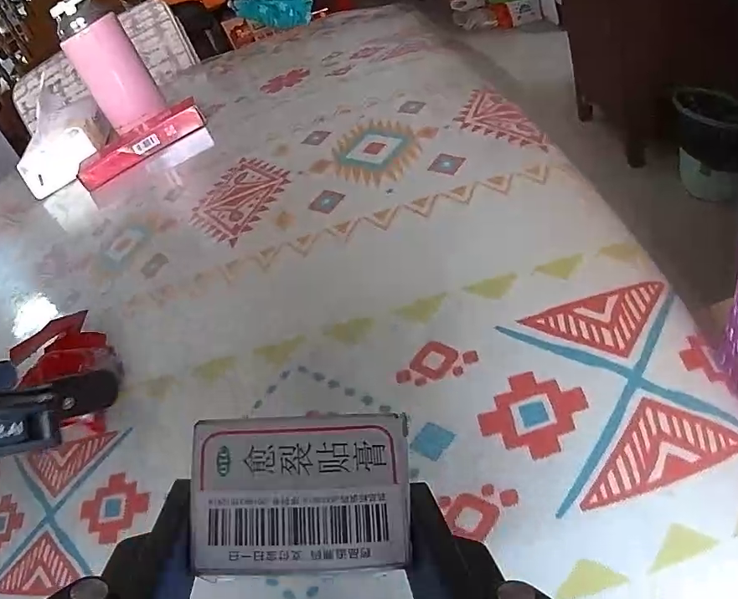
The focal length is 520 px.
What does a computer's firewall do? Filters network traffic to block unauthorized access.
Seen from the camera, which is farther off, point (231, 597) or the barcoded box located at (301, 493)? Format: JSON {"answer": "point (231, 597)"}
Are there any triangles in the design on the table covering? Yes, there are.
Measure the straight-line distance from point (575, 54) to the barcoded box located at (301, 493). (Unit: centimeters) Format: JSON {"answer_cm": 183.8}
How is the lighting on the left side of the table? It is bright there, with a glare reflecting off the shiny surface.
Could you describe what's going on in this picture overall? A gripper is holding a small box with Chinese writing over a table covered in a white cloth with colorful geometric designs. Other items, including a pink bottle, sit toward the far left of the table. Dark furniture and a bin stand on the floor in the background.
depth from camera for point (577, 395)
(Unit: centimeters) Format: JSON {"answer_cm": 16.5}
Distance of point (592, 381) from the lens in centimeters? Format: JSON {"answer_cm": 16.8}
